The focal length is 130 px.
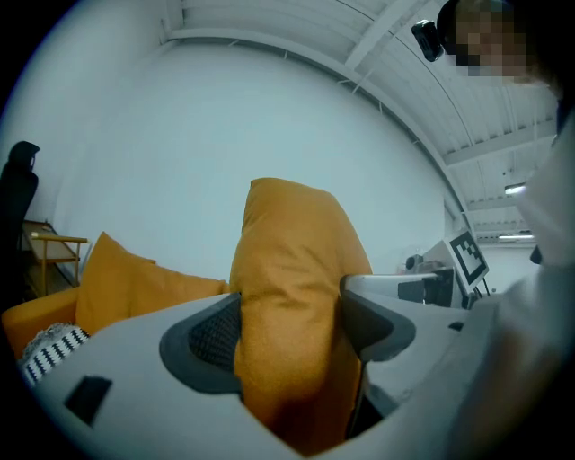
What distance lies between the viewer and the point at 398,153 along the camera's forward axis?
1029mm

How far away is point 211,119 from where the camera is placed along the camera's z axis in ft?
1.893

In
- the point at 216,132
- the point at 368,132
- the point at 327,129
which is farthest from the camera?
the point at 368,132

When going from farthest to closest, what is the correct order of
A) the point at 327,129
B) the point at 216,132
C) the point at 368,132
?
the point at 368,132, the point at 327,129, the point at 216,132

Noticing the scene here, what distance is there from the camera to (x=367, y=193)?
84.1cm

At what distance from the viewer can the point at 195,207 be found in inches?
21.48

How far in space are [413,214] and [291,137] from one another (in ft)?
4.130

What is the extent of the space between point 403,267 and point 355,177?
76.1 centimetres

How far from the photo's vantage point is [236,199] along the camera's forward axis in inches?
23.82

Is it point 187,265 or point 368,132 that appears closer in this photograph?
point 187,265

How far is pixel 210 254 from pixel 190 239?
0.119 meters

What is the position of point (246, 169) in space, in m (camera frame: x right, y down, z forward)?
(-0.219, -0.288, 0.626)

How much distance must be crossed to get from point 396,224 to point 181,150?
1.499m

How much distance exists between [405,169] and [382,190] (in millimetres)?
549

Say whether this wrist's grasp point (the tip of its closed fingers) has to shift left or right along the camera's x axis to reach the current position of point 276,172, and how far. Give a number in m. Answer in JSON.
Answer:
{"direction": "left", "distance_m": 0.083}

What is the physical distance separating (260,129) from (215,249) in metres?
0.675

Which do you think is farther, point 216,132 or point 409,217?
point 409,217

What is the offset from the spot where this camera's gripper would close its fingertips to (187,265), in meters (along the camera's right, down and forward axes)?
(-0.474, 0.119, 0.405)

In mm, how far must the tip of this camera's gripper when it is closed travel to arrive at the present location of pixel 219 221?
578

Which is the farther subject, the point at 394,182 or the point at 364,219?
the point at 394,182

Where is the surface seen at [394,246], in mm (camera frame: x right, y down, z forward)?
(808, 150, 902)

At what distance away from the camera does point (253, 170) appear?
0.636 meters

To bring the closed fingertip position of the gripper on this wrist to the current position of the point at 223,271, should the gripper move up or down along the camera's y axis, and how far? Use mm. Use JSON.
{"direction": "down", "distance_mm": 148}

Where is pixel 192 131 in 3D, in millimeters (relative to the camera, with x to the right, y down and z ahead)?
(-528, -517, 546)

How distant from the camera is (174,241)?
0.506 meters

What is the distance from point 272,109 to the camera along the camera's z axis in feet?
2.247

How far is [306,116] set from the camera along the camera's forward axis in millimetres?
750
